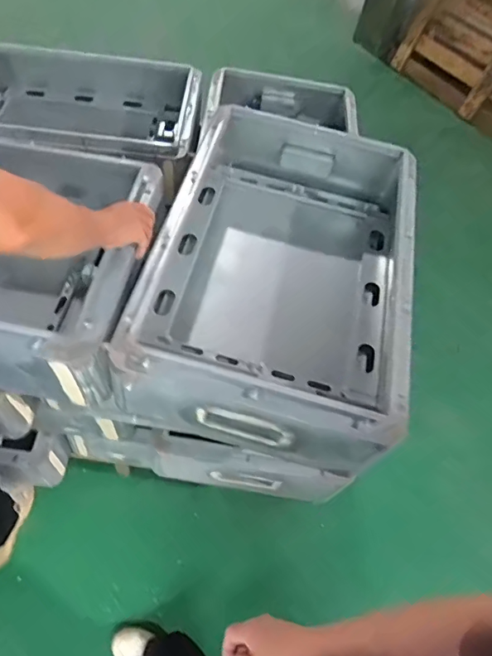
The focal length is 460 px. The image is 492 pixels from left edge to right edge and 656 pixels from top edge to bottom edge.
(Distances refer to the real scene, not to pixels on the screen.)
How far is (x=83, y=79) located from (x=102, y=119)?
0.407 feet

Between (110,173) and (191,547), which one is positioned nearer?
(110,173)

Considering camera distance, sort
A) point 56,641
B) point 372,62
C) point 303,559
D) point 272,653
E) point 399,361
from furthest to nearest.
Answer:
point 372,62 → point 303,559 → point 56,641 → point 399,361 → point 272,653

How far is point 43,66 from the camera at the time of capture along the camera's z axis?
136.0cm

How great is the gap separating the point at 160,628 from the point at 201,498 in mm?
325

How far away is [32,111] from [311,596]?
164.3 cm

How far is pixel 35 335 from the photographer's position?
0.613 metres

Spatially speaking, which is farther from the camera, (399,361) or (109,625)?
(109,625)

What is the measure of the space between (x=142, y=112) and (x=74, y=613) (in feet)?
4.486

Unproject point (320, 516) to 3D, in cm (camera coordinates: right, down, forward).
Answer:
(21.2, 54.6, 132.9)

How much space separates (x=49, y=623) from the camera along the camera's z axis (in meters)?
1.031

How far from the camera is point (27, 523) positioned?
1125 mm

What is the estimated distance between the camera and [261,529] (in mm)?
1279

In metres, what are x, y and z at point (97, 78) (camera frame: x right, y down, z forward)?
(-0.441, -0.732, 1.385)

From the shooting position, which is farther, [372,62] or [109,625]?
[372,62]

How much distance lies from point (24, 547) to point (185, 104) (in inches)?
48.28

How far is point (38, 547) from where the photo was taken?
1.099 meters

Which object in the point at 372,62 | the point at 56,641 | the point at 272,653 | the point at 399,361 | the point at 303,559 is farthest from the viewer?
the point at 372,62

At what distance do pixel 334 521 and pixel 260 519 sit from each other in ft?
0.717

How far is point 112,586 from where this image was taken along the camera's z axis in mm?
1088

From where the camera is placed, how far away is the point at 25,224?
453 millimetres

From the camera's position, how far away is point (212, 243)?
3.143 ft

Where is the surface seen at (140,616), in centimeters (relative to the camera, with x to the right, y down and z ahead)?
(-25.9, 70.9, 107.5)
